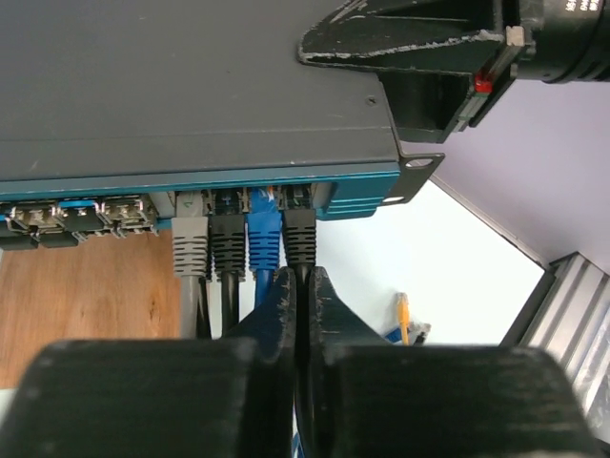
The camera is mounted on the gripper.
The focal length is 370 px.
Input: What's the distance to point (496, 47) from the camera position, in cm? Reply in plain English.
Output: I'd estimate 14.7 cm.
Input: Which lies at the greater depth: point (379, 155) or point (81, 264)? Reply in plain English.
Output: It would be point (81, 264).
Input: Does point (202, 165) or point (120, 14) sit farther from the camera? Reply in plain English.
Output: I'd go with point (120, 14).
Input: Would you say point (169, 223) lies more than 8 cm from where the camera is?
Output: Yes
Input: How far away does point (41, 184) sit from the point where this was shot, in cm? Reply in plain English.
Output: Roughly 12.6 cm.
